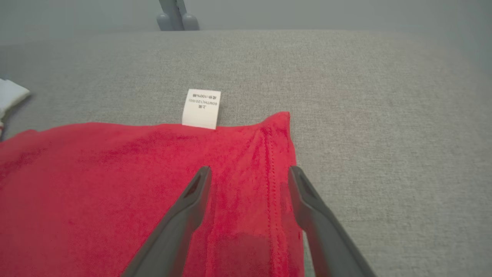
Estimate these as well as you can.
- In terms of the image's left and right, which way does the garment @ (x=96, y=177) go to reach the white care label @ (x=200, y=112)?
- Right
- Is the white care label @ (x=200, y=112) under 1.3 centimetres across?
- Nope
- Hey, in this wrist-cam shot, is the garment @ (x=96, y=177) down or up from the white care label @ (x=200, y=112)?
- Down
